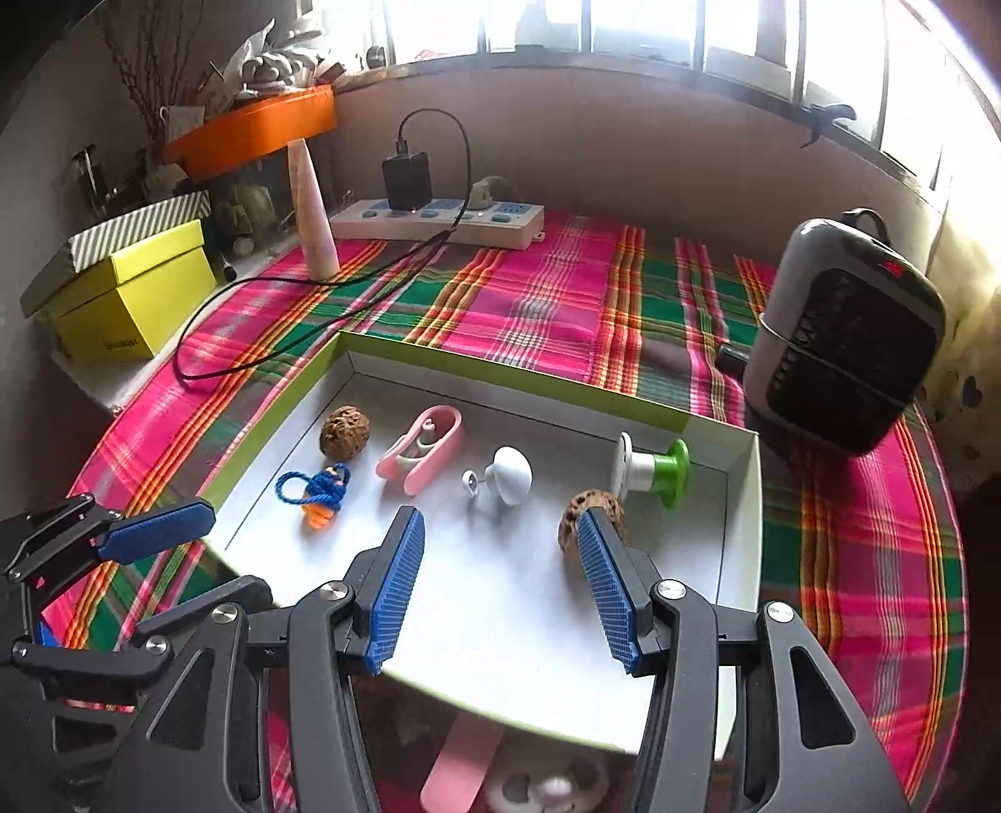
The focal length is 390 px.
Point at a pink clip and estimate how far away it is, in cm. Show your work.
Pixel: (432, 441)
Endpoints: (399, 477), (458, 412)
Size in pixels = sqrt((458 - 399)^2 + (477 - 412)^2) = 88 px
Physical size: about 4.4 cm
Distance = focal length * physical size / size in pixels = 390 * 4.4 / 88 = 19.5 cm
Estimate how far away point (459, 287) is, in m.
0.302
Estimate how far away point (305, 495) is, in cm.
16.8
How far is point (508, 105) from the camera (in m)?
0.369
